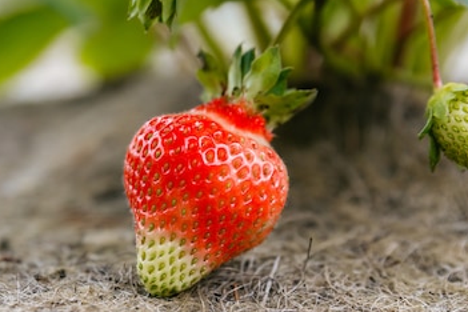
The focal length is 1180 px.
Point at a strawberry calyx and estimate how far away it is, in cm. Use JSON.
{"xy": [254, 87], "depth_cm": 21.8}
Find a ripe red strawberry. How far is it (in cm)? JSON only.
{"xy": [210, 176], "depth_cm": 20.6}
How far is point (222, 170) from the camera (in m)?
0.206
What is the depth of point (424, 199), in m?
0.270
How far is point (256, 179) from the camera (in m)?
0.208
